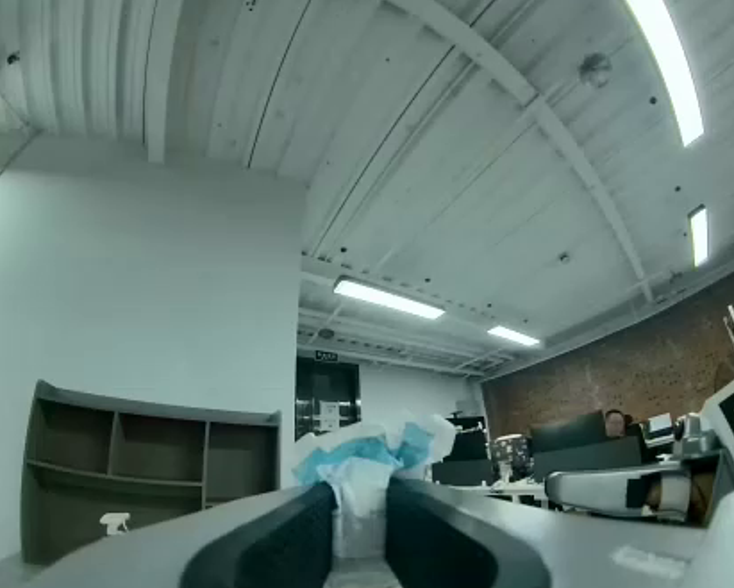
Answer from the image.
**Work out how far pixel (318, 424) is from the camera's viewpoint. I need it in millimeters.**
3476

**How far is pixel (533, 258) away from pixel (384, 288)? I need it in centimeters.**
170.9

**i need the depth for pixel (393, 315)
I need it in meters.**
3.458

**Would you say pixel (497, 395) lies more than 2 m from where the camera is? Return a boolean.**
True

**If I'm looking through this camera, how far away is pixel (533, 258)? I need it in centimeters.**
271.8

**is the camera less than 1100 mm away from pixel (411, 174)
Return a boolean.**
False

